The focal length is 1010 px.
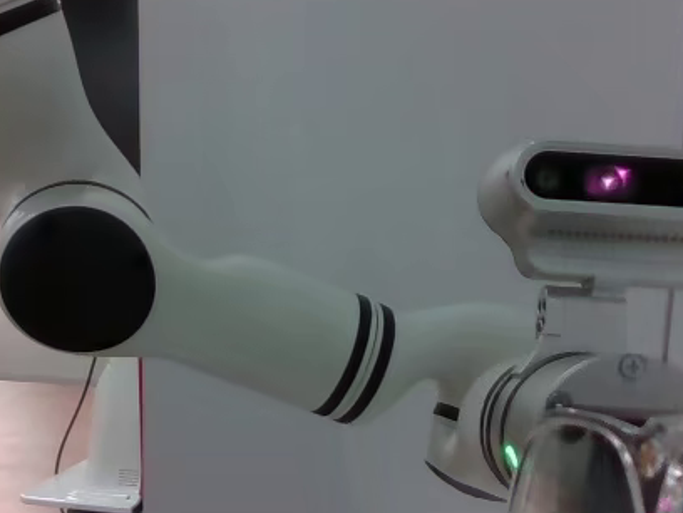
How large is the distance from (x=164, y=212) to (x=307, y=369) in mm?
332

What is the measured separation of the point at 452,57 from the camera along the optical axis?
2.268 feet

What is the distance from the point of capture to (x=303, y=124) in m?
0.709

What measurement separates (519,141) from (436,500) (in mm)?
262

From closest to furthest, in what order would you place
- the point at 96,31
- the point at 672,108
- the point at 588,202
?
the point at 588,202
the point at 672,108
the point at 96,31

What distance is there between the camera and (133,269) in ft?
1.249

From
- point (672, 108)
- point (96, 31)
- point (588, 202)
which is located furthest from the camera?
point (96, 31)

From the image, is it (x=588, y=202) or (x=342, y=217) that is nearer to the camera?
(x=588, y=202)

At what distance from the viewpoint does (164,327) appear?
0.395 m

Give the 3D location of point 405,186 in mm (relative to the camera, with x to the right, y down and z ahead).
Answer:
(45, -48, 706)

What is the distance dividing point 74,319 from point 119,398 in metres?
1.558

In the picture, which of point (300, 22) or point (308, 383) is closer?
point (308, 383)

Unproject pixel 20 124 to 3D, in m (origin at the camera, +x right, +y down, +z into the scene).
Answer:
(-0.122, -0.050, 0.384)

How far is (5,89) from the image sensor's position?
0.377 m

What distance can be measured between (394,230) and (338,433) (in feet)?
0.507

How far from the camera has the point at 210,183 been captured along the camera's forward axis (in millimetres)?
722

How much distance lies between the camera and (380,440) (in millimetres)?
733

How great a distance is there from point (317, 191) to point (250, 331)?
0.311m

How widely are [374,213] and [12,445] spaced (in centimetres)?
234.7

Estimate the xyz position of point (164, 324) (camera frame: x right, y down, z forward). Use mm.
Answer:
(-69, 27, 394)

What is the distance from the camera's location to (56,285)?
0.372 m

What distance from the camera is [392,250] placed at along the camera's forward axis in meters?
0.712

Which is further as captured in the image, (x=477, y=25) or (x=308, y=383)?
(x=477, y=25)
